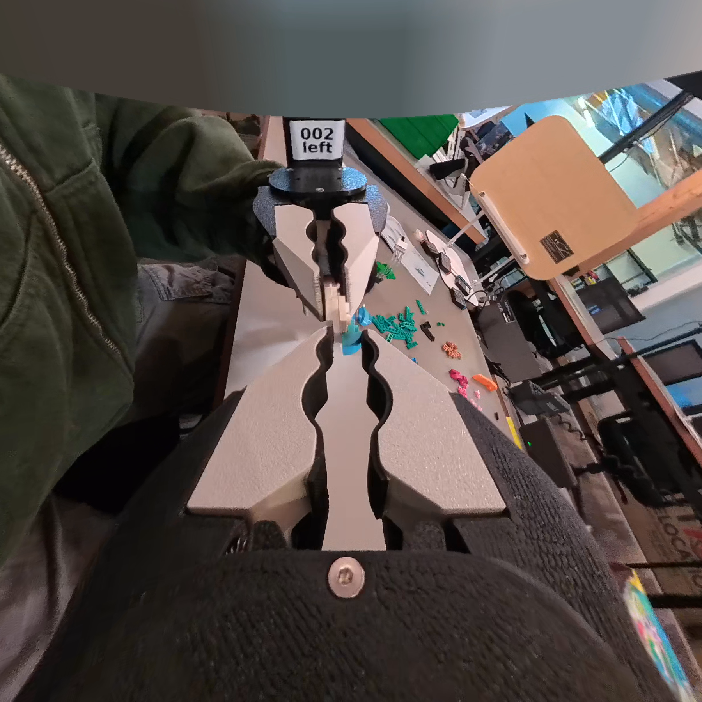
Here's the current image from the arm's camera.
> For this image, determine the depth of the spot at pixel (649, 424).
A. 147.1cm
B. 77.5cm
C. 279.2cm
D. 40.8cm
A. 147.1cm
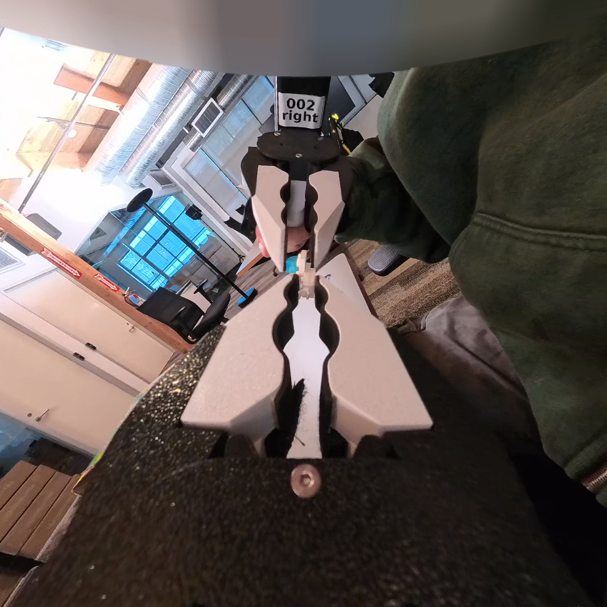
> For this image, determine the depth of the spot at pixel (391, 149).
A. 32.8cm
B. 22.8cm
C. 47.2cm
B. 22.8cm
